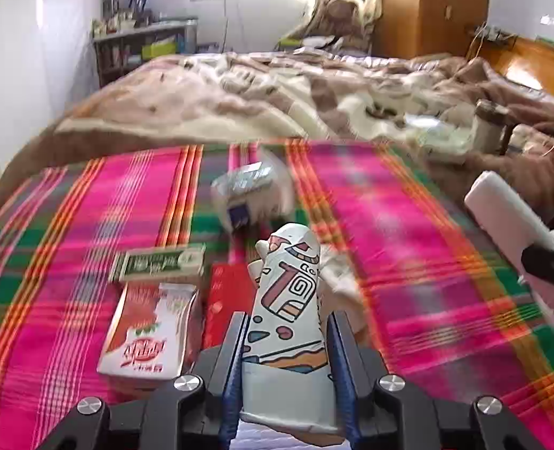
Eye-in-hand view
What is the depth value of pixel column 403, row 3?
=> 174.1 cm.
At what distance from the camera does pixel column 72, row 100 appear?
=> 165.7 cm.
Compute the norm of the vector from pixel column 403, row 3 to pixel column 72, row 100.
=> 225.4 cm.
